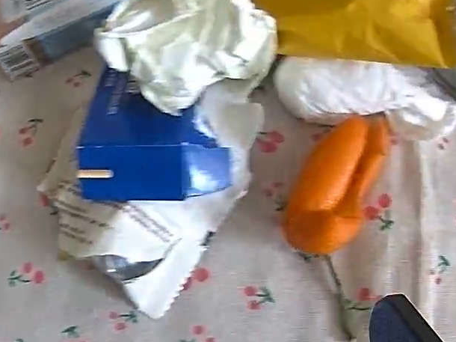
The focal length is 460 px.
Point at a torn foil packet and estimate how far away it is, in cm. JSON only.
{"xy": [133, 249], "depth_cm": 19.2}
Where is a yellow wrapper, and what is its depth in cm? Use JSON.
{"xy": [357, 10], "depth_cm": 18.8}
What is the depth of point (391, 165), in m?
0.20
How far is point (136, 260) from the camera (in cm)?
19.1
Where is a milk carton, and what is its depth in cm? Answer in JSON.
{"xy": [66, 2], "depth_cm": 23.9}
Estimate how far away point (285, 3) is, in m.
0.21
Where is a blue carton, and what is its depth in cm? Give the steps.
Position in the image: (148, 159)
Edge pixels: (81, 128), (232, 184)
Size in pixels = sqrt((232 - 81)^2 + (184 - 128)^2) = 161 px
Actual size ≈ 7.1 cm
Depth = focal length * actual size / size in pixels = 460 * 7.1 / 161 = 20.3 cm
